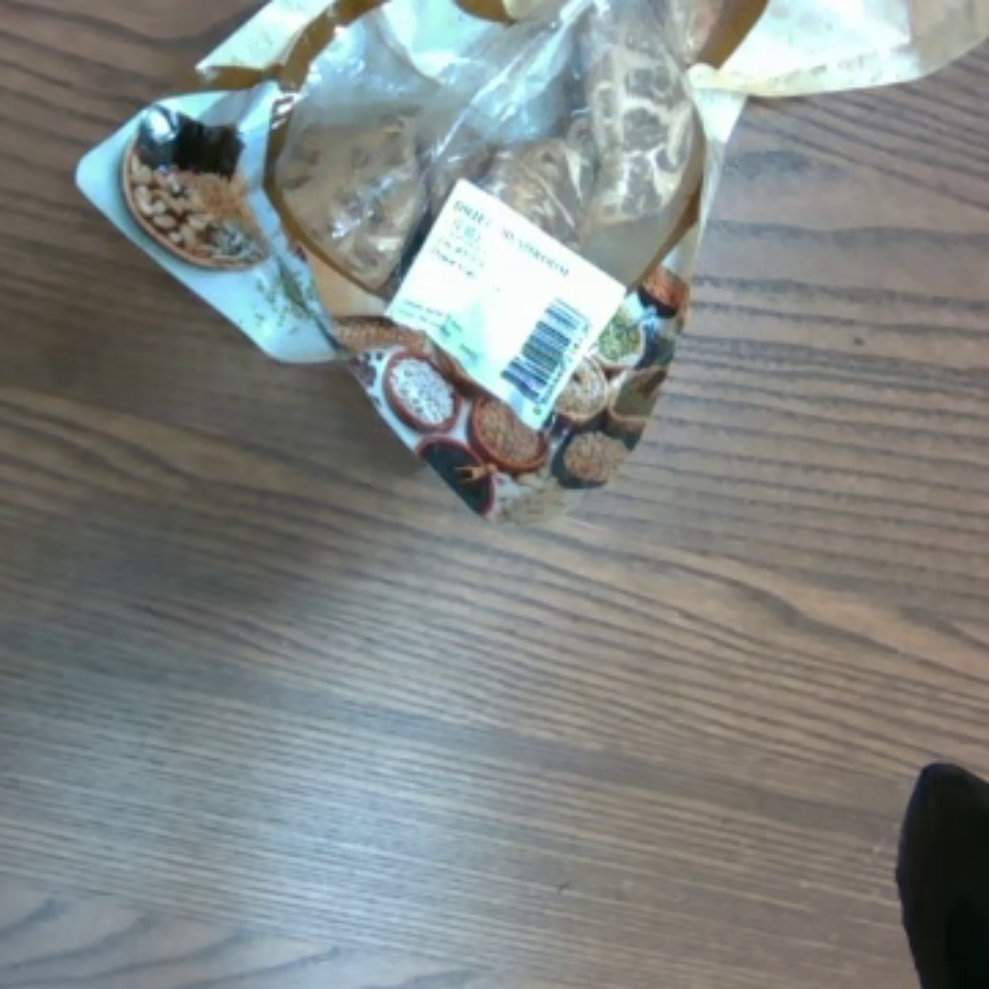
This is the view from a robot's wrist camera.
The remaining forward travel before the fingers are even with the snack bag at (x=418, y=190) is 13.7 centimeters.
